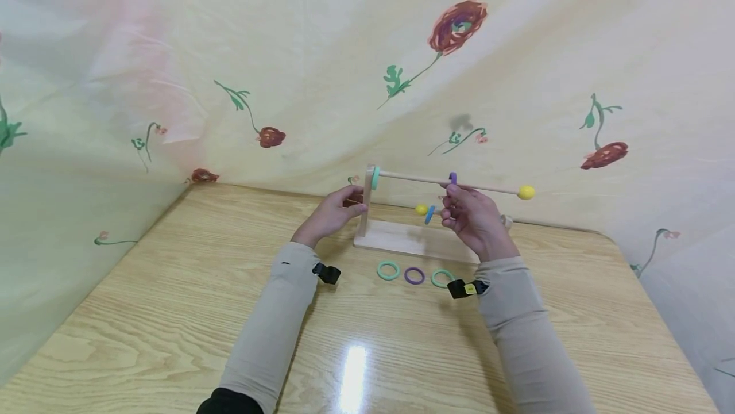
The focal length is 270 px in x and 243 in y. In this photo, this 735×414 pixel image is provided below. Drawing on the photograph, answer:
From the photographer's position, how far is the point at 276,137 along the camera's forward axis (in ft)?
1.784

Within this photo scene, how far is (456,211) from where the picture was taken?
1.505ft

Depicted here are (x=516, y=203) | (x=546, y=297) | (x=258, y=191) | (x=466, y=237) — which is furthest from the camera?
(x=258, y=191)

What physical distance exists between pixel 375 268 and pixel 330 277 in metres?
0.104

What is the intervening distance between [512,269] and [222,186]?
0.664 m

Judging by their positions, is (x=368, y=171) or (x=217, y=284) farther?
(x=217, y=284)

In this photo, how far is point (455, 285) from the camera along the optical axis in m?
0.421

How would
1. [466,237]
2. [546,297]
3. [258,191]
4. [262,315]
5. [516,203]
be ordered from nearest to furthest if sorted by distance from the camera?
[262,315] → [466,237] → [546,297] → [516,203] → [258,191]

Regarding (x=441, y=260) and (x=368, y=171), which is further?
(x=441, y=260)

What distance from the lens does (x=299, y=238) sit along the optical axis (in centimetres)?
43.2

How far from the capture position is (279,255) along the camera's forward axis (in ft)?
1.366

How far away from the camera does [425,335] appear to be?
448 mm

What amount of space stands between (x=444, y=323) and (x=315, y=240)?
0.885 ft

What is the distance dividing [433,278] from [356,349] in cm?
19.5

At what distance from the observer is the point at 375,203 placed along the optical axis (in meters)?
0.651

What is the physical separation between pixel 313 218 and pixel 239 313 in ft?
0.729

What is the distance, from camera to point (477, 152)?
1.681 feet

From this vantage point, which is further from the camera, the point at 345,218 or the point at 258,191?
the point at 258,191

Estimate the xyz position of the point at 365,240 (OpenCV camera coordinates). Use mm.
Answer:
(15, 78, 562)

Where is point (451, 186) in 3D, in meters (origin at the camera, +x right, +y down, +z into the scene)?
(0.146, -0.035, 0.425)

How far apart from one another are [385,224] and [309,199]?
202 mm

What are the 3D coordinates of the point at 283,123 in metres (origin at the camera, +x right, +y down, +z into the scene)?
(-0.142, -0.176, 0.515)

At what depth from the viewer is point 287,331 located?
1.238 feet
